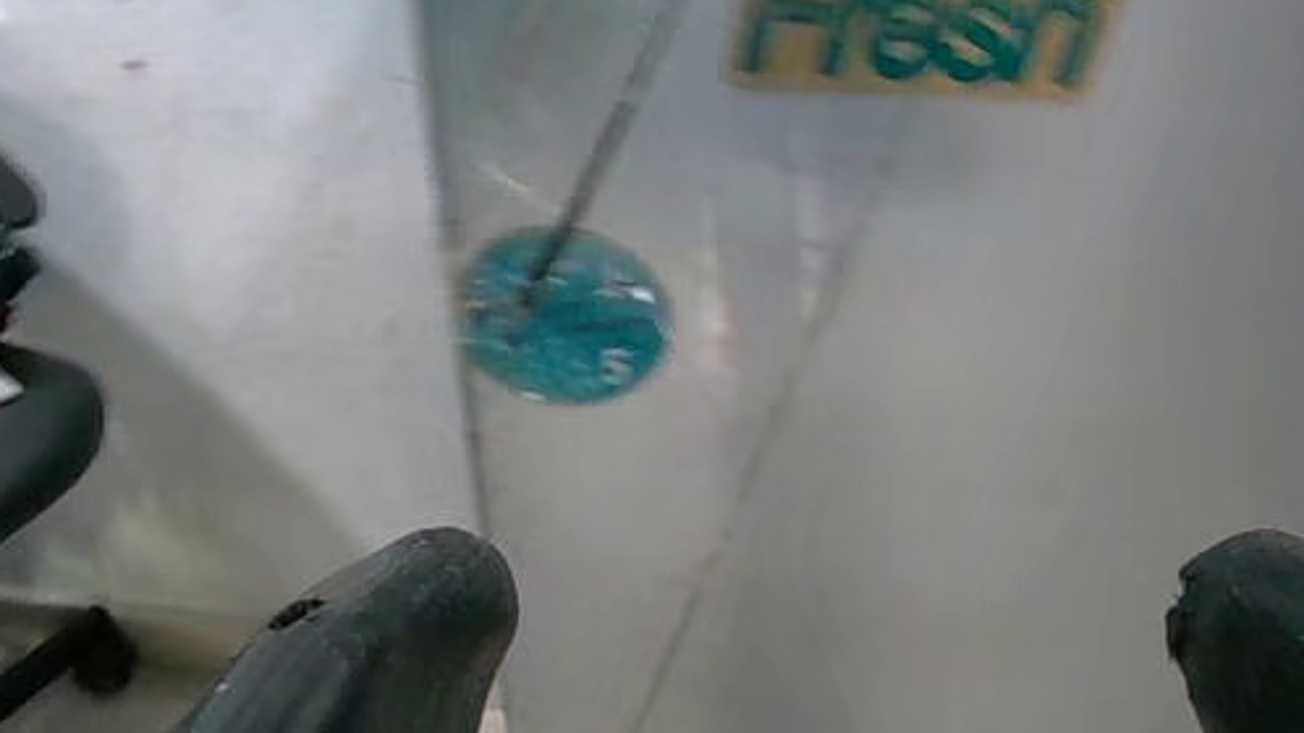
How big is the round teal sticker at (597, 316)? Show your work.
Real size ≈ 7.2 cm
Edge pixels: (467, 316), (671, 316)
Apparent size = 671 − 467 = 204 px
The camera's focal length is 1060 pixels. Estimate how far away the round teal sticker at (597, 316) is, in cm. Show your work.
Depth = focal length × real size ÷ apparent size = 1060 × 7.2 ÷ 204 = 37.4 cm
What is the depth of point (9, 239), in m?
0.806
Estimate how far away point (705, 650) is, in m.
0.456
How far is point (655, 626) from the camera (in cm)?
45.0
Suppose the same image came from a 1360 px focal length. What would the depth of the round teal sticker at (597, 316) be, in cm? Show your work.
Depth = focal length × real size ÷ apparent size = 1360 × 7.2 ÷ 204 = 48.0 cm
